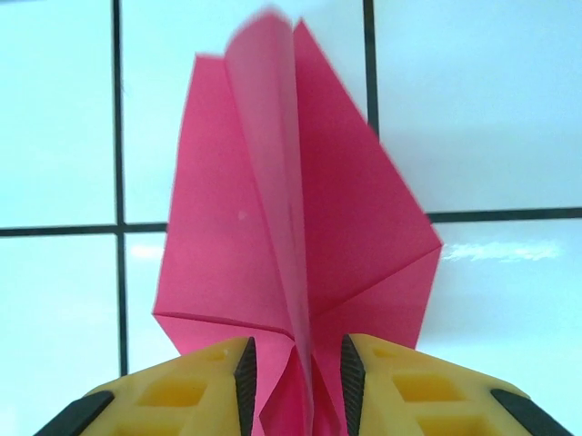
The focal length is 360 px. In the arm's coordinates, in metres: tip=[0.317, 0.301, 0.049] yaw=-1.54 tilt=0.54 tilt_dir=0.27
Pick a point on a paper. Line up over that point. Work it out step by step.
Paper: at (261, 156)
Where the gripper would land: (311, 324)
Offset right in the picture ≈ -0.013 m
Offset up in the picture ≈ 0.058 m
Picture right, in the arm's axes = (cos(yaw), sin(yaw)) = (cos(-1.54), sin(-1.54)) = (0.031, -1.000)
Picture up, in the arm's axes = (-sin(yaw), cos(yaw)) = (1.000, 0.031)
Move = offset right × picture right + offset up × picture up = -0.013 × (0.031, -1.000) + 0.058 × (1.000, 0.031) = (0.058, 0.015) m
Target = tip + move = (0.317, 0.301) + (0.058, 0.015) = (0.375, 0.316) m
Distance to move = √(0.058² + 0.015²) = 0.060 m
Already lined up (within 0.02 m)? 0.060 ≥ 0.02, so no
